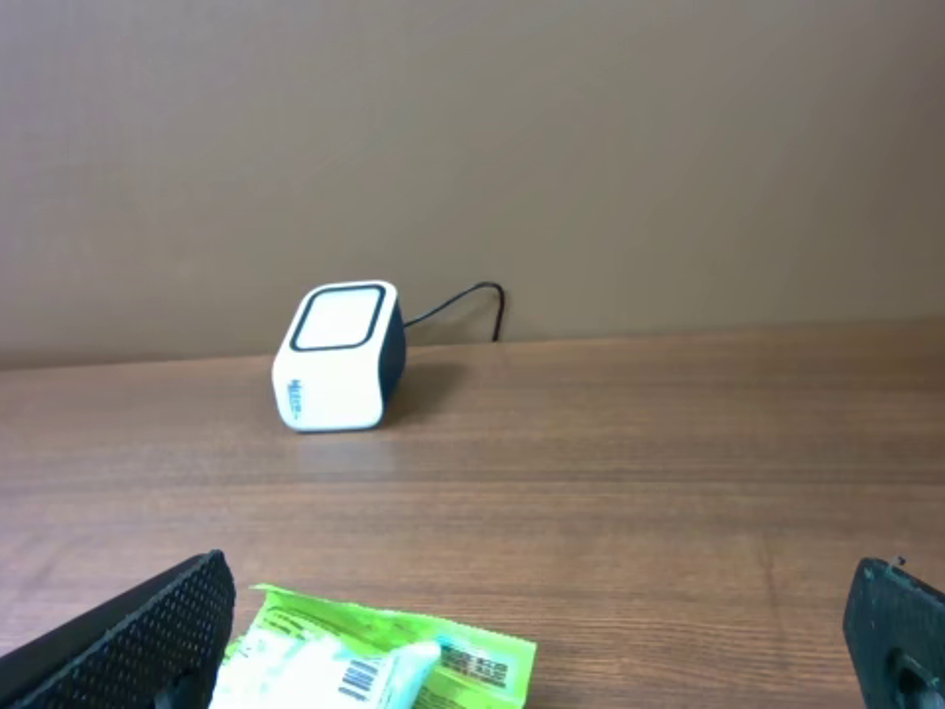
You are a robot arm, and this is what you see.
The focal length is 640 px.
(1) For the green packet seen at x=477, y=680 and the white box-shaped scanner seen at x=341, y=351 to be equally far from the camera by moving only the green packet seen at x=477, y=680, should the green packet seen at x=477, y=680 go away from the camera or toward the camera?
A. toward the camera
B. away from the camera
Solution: B. away from the camera
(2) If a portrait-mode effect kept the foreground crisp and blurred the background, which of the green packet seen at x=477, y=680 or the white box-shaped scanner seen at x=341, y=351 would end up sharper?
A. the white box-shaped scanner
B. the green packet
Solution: B. the green packet
